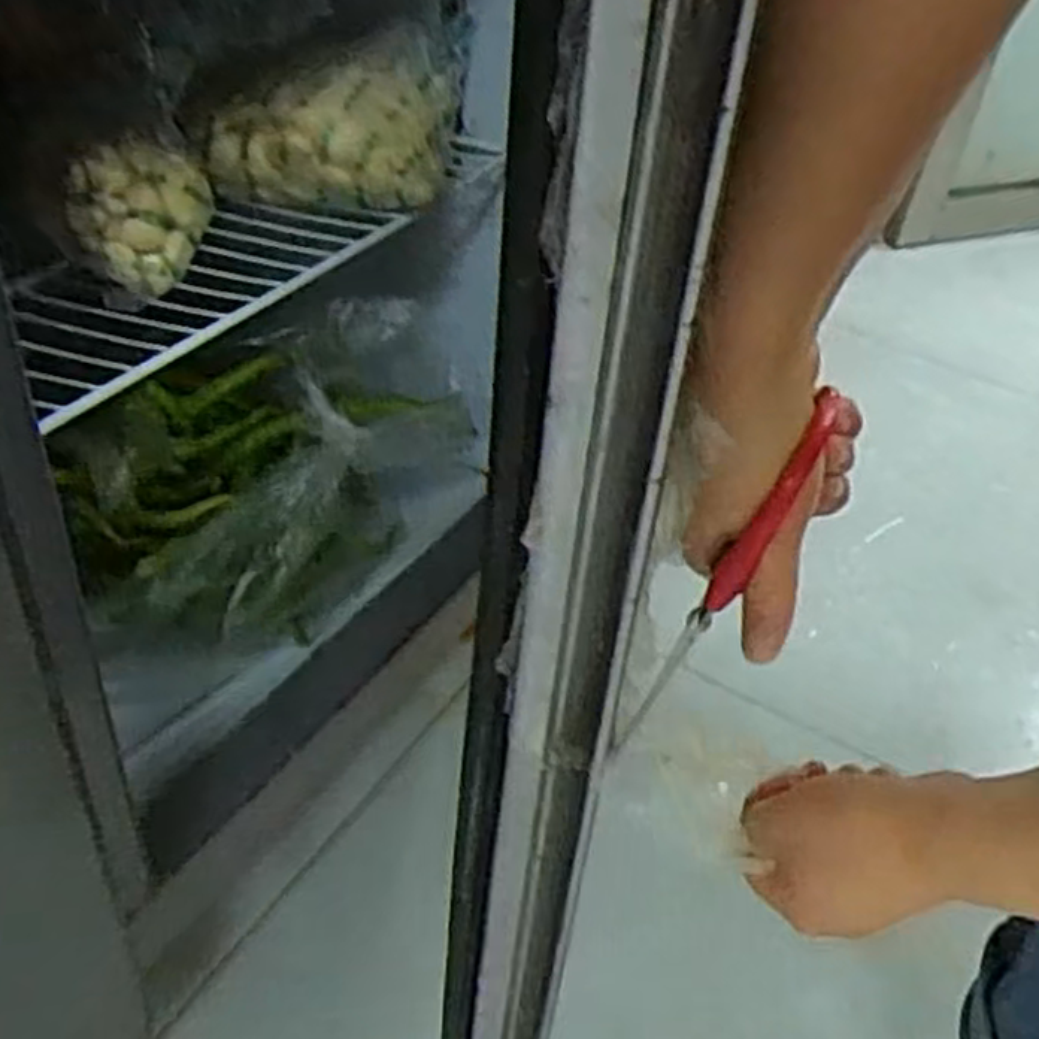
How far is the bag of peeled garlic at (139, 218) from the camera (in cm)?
66.9
